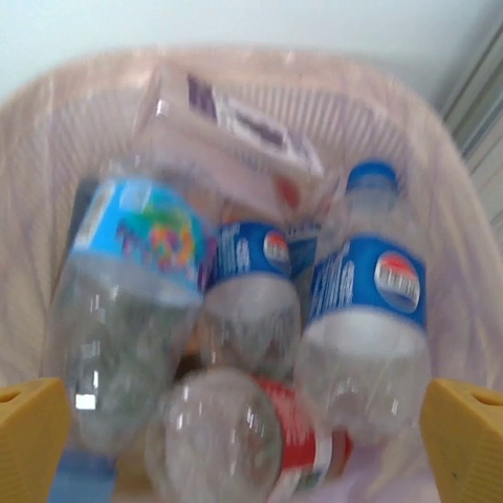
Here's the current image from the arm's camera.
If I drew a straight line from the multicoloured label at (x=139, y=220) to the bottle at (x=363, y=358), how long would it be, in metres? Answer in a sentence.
That's roughly 0.117 m.
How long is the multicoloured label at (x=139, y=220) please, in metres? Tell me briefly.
Roughly 0.066 m at its longest.
